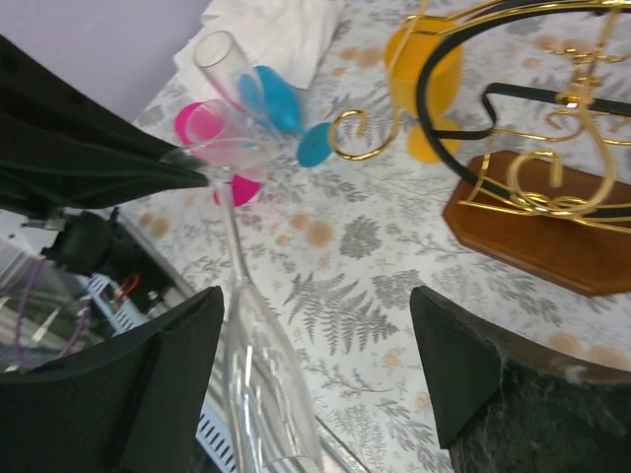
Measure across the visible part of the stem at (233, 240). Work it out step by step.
True size ~ 6.5 cm
Opposite edges: (221, 180), (242, 281)
Size in the image = sqrt((242 - 221)**2 + (281 - 180)**2) = 103 px
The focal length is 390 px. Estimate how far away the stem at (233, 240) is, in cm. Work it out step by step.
Depth = focal length * true size / size in the image = 390 * 6.5 / 103 = 24.6 cm
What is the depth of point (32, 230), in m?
0.48
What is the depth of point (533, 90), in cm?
29.4
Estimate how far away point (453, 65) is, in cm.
37.7
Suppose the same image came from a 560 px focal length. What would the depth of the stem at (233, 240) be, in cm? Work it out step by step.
Depth = focal length * true size / size in the image = 560 * 6.5 / 103 = 35.3 cm
